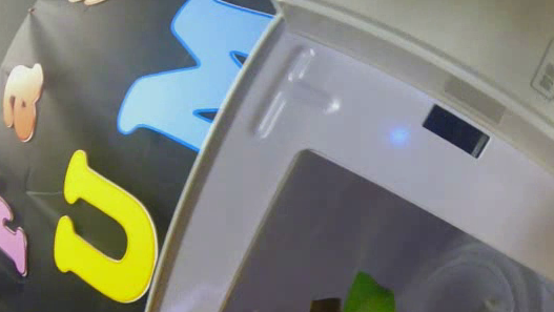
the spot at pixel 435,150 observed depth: 3.6 in
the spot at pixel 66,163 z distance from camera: 27.6 in
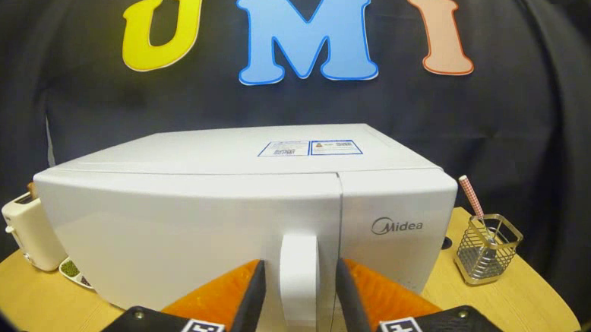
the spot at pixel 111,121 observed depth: 24.7 in
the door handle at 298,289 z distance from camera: 4.4 in
